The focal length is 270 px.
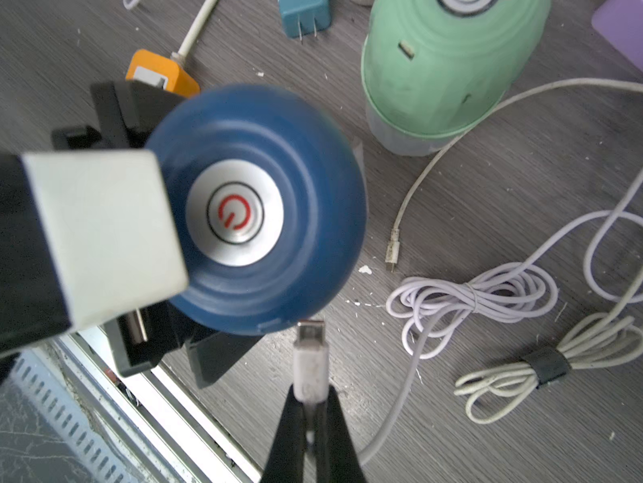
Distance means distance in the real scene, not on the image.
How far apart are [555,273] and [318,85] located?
0.242 metres

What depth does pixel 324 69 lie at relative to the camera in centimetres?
24.2

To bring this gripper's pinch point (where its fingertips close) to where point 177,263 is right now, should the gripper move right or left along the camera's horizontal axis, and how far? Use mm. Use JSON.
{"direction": "left", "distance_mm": 31}

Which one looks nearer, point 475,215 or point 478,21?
point 478,21

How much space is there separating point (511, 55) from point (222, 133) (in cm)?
12.4

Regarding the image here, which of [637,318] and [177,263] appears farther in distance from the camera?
[637,318]

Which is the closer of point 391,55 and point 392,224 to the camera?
point 391,55

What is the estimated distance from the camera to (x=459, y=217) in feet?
0.731

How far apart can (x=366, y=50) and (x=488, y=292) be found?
0.188 metres

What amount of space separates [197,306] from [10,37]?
435 mm

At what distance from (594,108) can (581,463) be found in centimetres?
25.0

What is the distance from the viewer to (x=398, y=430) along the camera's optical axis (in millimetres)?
227

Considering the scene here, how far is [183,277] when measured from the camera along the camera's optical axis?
6.0cm

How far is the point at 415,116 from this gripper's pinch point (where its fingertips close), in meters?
0.137

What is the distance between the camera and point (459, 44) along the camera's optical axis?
4.67 inches

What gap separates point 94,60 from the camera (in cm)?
27.6

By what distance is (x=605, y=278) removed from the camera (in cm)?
20.6

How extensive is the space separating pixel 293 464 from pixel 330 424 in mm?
13

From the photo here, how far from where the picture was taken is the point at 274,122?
7.9 centimetres

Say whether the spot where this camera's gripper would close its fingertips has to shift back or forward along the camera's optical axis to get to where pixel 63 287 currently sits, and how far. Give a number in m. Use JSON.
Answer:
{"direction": "back", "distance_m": 0.047}

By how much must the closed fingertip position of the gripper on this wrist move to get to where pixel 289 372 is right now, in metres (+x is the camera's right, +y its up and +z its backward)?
(-0.029, -0.059, -0.148)

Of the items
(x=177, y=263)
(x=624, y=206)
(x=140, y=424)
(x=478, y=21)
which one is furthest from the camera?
(x=140, y=424)

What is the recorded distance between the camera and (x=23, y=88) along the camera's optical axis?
0.953 feet

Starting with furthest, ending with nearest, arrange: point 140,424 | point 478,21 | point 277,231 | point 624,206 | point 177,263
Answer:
point 140,424
point 624,206
point 478,21
point 277,231
point 177,263

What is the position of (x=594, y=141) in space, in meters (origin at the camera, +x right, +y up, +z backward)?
(0.207, 0.070, -0.208)

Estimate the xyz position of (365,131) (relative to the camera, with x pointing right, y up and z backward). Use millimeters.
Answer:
(37, 89, -236)

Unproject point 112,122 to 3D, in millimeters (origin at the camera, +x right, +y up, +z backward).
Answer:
(-87, 46, -111)
